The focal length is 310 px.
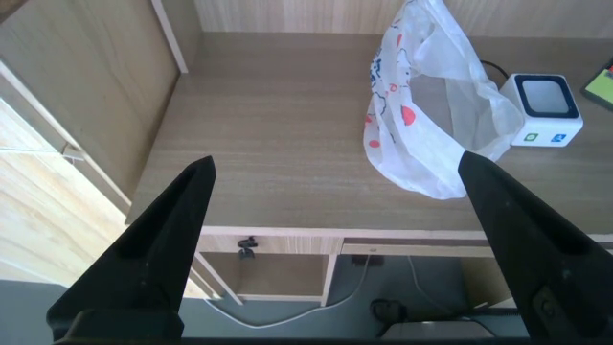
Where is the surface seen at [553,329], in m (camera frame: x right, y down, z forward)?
(0.063, 0.038, 0.080)

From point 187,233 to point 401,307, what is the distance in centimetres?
106.5

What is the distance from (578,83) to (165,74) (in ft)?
2.568

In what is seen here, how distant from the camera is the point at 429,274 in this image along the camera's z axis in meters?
1.083

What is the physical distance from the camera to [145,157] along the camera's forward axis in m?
0.525

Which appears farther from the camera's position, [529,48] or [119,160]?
[529,48]

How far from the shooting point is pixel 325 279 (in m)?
0.764

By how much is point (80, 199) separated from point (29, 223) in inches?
7.57

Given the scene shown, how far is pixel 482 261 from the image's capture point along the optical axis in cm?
96.6

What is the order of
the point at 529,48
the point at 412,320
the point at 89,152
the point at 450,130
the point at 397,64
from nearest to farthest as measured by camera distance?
the point at 89,152 < the point at 397,64 < the point at 450,130 < the point at 529,48 < the point at 412,320

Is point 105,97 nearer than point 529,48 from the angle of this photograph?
Yes

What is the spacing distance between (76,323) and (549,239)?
0.366 feet

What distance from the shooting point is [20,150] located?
37.0cm

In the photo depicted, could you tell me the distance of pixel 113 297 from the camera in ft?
0.236

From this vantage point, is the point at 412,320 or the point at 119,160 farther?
the point at 412,320

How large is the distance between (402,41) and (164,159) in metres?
0.401

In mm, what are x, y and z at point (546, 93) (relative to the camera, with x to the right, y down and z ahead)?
(387, -137, 503)

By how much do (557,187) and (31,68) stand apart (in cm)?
68.8

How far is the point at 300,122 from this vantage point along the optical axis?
546 millimetres

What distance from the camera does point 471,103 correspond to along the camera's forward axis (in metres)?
0.523

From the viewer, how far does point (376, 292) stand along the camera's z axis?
1.050m

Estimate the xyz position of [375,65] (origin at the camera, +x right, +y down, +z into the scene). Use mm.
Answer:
(118, -185, 518)

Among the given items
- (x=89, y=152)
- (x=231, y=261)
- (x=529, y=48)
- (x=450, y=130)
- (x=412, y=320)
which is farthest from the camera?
(x=412, y=320)
